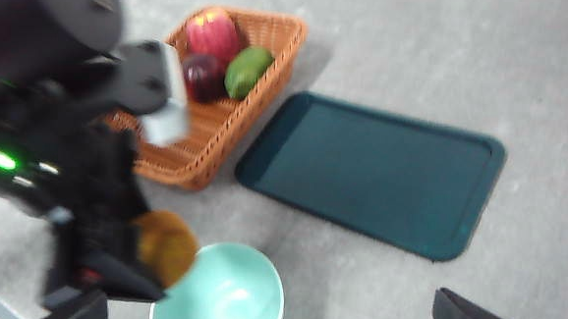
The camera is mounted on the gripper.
When listing objects in order starting from the image's right edge, does the golden fruit come before or after the gripper? Answer: After
If I push the golden fruit from its right side, will it move away from the centre or toward the centre of the photo? Answer: Away from the centre
